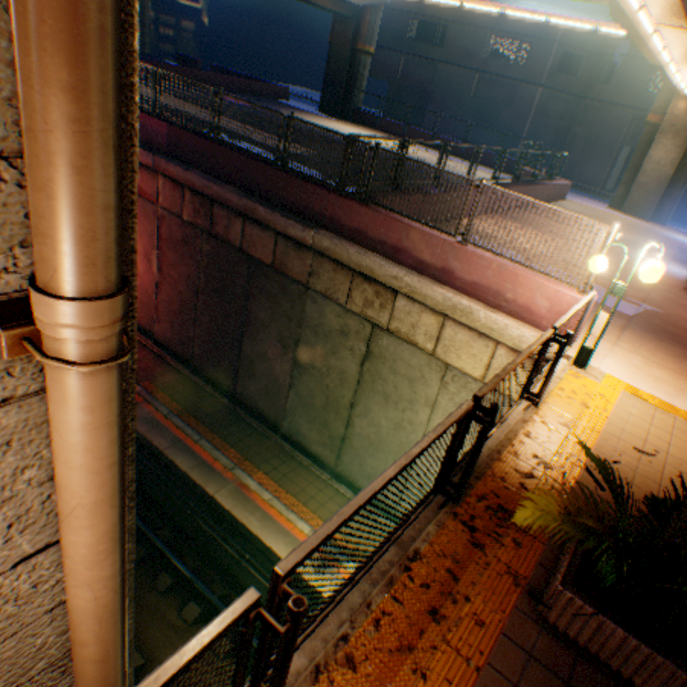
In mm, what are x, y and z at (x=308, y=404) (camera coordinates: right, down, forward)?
(-891, 1615, 13161)

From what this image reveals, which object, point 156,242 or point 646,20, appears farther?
point 156,242

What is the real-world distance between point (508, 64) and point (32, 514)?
44151mm

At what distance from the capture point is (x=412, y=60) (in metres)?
41.9

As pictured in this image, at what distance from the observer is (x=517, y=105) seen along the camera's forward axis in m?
37.6

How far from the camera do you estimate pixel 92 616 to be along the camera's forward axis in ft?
6.54

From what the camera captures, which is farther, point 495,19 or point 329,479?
point 495,19

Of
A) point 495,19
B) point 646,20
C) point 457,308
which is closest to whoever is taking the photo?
point 457,308

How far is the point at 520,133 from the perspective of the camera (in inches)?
1495

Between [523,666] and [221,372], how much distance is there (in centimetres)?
1284

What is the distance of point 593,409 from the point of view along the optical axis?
269 inches

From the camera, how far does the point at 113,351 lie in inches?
57.6

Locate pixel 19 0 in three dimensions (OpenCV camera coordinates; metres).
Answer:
(-0.64, -0.68, 1.01)

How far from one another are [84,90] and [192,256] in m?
14.1

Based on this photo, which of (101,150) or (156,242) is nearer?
(101,150)

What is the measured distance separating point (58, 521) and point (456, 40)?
152ft

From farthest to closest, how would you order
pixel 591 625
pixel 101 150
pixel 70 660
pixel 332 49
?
1. pixel 332 49
2. pixel 591 625
3. pixel 70 660
4. pixel 101 150

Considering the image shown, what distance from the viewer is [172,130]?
13.7m

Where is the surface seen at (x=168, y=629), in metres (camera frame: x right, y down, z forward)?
(-3.60, 5.95, 10.56)

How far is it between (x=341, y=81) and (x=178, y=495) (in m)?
31.1

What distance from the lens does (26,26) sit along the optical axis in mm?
1026

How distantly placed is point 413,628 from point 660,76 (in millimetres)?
40947

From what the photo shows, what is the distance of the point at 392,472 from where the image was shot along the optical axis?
3.31 m
